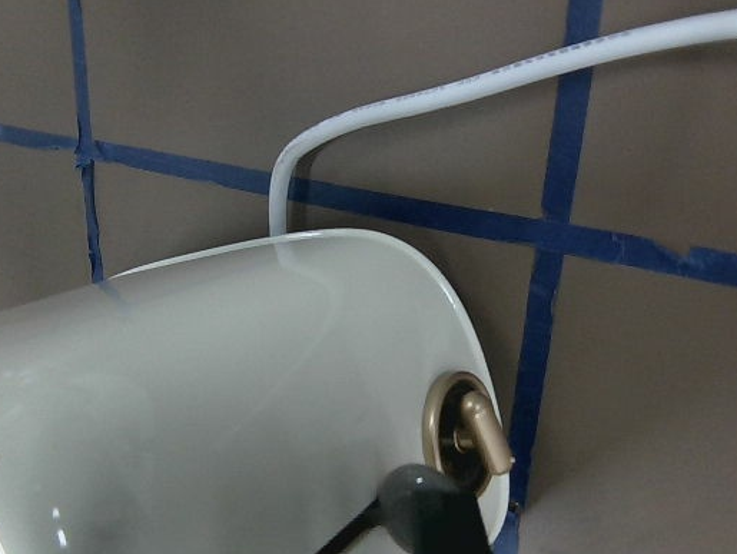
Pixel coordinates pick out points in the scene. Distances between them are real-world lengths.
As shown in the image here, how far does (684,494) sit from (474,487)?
72 mm

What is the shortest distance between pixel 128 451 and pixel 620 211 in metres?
0.151

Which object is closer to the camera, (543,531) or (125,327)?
(125,327)

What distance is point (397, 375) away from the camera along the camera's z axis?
18.7 cm

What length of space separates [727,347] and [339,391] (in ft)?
0.378

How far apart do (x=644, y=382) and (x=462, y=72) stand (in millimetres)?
116

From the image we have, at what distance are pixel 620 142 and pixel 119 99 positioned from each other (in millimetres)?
229

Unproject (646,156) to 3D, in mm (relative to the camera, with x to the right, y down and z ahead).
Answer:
(81, -35, 192)

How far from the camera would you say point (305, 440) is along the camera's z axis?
0.522 ft

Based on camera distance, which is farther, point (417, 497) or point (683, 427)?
point (683, 427)

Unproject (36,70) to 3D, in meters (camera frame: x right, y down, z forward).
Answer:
(-0.168, -0.105, 0.347)

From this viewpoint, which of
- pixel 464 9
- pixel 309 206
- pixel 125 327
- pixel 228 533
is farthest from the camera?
pixel 309 206

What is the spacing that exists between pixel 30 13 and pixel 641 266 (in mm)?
313

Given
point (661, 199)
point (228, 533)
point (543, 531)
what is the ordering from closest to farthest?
point (228, 533), point (661, 199), point (543, 531)

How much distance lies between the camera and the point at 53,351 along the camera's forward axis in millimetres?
150

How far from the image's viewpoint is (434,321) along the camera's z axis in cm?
20.8

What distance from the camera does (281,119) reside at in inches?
10.45

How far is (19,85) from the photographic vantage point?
359 millimetres

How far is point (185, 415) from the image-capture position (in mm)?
147

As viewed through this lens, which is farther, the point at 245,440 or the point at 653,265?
the point at 653,265

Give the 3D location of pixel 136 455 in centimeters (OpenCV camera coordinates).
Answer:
(-4.7, 3.7, 13.7)

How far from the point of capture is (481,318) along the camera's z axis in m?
0.235

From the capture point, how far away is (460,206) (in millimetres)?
230
